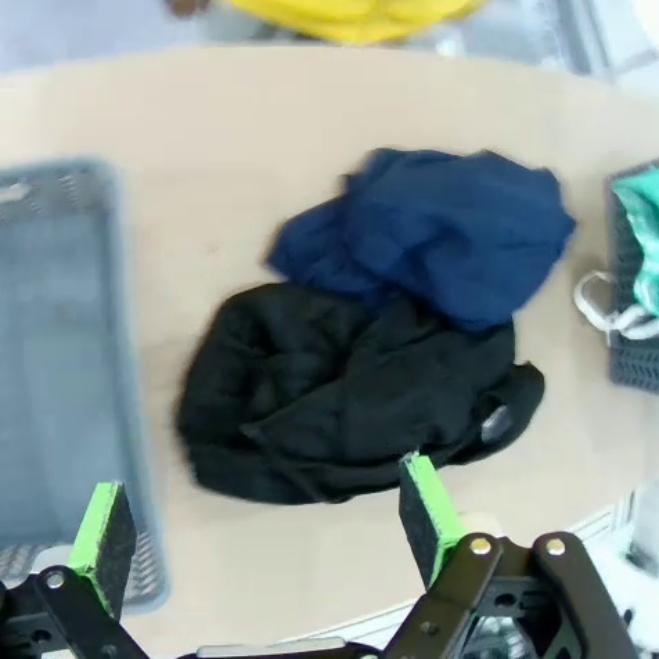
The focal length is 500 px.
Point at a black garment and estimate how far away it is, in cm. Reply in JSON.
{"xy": [310, 392], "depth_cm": 39.5}
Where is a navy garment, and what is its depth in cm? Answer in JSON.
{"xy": [461, 233], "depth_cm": 36.5}
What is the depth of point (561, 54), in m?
1.388
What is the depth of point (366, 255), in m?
0.386
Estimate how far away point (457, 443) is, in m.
0.397
